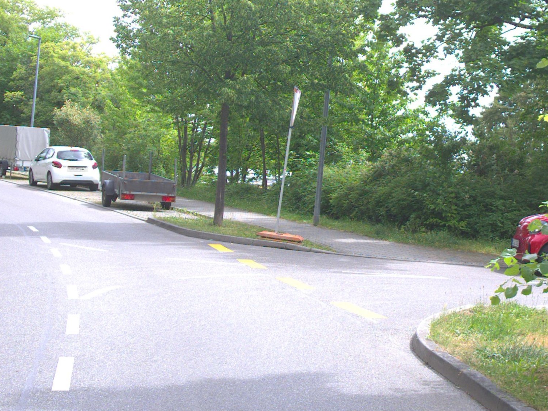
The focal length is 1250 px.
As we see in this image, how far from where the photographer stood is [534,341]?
11168 mm

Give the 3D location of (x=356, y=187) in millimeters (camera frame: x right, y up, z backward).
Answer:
(2048, 450, -30870)

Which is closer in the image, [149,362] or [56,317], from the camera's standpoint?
[149,362]

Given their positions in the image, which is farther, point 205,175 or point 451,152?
point 205,175

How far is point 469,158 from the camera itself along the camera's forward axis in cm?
2877

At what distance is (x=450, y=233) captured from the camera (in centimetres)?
2504

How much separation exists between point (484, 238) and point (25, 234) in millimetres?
9336

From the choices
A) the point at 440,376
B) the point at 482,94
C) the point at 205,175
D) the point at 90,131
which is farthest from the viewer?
the point at 90,131

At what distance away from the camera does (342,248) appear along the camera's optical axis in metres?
23.2

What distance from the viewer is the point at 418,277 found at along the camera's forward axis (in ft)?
62.3

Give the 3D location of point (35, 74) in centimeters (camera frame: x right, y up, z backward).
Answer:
(-1177, 642, -6155)

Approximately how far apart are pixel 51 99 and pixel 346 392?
170ft

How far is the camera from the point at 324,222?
29619 mm

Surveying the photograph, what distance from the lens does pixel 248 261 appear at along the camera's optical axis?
2001 cm

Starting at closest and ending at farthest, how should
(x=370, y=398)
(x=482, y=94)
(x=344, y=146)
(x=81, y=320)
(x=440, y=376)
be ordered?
1. (x=370, y=398)
2. (x=440, y=376)
3. (x=81, y=320)
4. (x=482, y=94)
5. (x=344, y=146)

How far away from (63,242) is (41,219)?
5.95 m

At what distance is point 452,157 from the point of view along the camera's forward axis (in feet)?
86.9

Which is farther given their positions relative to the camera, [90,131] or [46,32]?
[46,32]

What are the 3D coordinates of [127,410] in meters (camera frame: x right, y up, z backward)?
(-0.95, -1.32, -8.09)

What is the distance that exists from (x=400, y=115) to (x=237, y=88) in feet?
36.3

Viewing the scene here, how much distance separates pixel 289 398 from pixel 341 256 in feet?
44.7

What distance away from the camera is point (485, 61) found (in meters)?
24.4

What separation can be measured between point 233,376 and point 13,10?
6104cm
